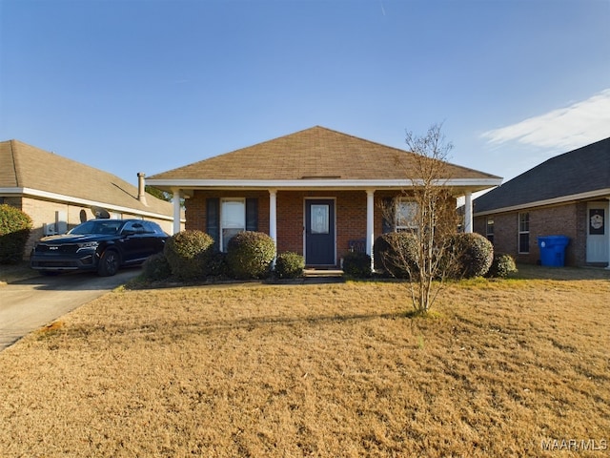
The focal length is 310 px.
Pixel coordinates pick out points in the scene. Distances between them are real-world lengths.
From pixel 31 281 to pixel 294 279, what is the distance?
7.70m

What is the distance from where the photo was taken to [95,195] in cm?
1595

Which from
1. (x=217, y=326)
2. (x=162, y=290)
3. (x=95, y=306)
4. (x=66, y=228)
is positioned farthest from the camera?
(x=66, y=228)

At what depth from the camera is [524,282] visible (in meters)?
7.95

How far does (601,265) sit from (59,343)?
1636cm

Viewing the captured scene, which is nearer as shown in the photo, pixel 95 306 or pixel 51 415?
pixel 51 415

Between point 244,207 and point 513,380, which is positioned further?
point 244,207

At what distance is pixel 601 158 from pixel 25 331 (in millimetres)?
19393

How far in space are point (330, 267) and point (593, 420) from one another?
7881mm

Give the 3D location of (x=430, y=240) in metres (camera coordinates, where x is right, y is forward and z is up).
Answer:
(2.18, 5.34, -0.21)

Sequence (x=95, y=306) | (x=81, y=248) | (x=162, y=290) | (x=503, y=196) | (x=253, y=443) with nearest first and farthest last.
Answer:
1. (x=253, y=443)
2. (x=95, y=306)
3. (x=162, y=290)
4. (x=81, y=248)
5. (x=503, y=196)

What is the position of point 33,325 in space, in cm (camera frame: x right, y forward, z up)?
(-453, 512, -162)

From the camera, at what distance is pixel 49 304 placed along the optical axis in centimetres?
634

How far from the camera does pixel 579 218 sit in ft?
38.7

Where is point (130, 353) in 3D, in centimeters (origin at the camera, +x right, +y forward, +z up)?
(-228, 399, -162)

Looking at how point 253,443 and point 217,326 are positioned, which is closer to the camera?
point 253,443

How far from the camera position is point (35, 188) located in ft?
39.4

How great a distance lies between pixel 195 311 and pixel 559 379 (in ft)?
17.4

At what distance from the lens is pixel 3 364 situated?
12.2 feet

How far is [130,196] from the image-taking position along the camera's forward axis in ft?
67.6

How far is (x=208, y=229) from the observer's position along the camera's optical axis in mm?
10688

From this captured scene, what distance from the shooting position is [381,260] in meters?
8.34

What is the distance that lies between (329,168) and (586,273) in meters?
8.86
